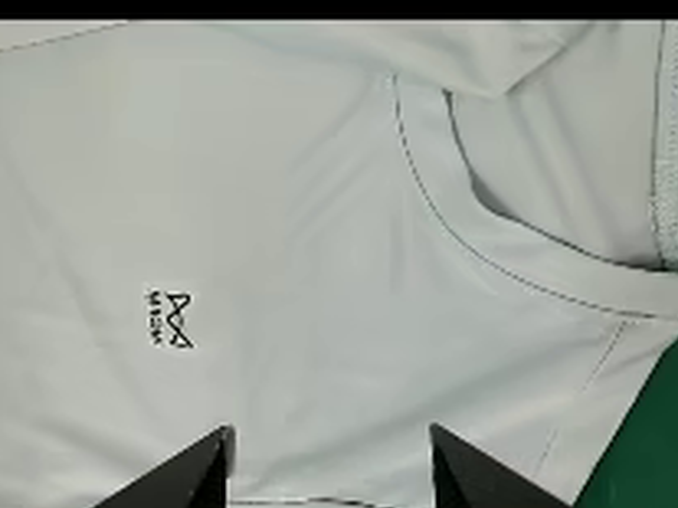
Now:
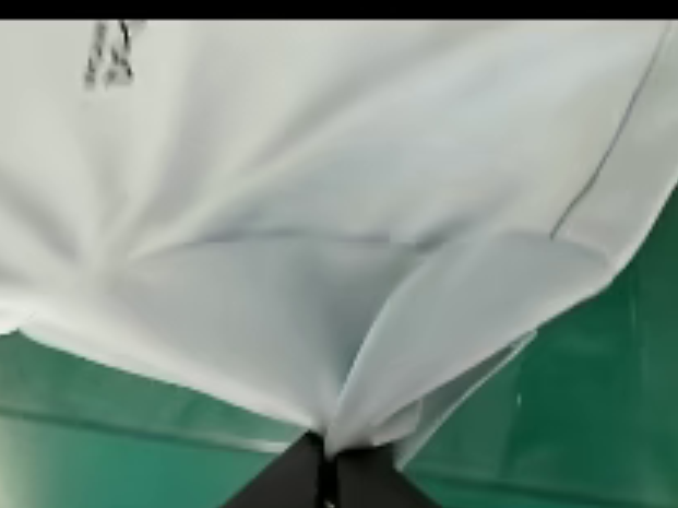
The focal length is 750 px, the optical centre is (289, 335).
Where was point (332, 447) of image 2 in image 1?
on the gripper
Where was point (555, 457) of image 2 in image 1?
out of view
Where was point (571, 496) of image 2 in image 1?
out of view
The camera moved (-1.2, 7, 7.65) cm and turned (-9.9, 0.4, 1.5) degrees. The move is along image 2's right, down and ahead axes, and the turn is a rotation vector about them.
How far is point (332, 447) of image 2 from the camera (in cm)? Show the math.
Match in image 1: it moves with the camera, so can't triangulate
Estimated depth ≈ 15.3 cm
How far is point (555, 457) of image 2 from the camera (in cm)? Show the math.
Match in image 1: out of view, so can't triangulate
Estimated depth ≈ 30.4 cm
